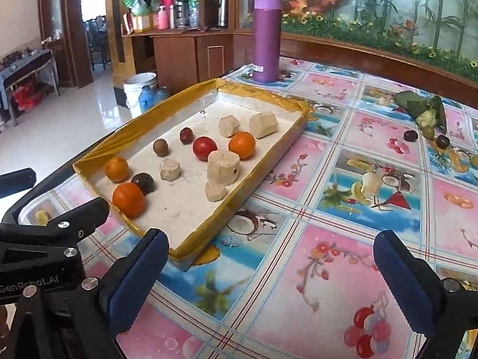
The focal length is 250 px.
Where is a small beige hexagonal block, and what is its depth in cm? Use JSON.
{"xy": [222, 161], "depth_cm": 26.9}
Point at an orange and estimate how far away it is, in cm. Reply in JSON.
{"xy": [127, 196], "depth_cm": 21.8}
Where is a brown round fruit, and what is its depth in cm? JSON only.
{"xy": [161, 149], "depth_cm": 30.8}
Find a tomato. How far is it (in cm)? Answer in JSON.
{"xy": [204, 147], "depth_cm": 30.3}
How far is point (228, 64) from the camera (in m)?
1.538
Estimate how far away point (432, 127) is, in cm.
38.9
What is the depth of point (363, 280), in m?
0.190
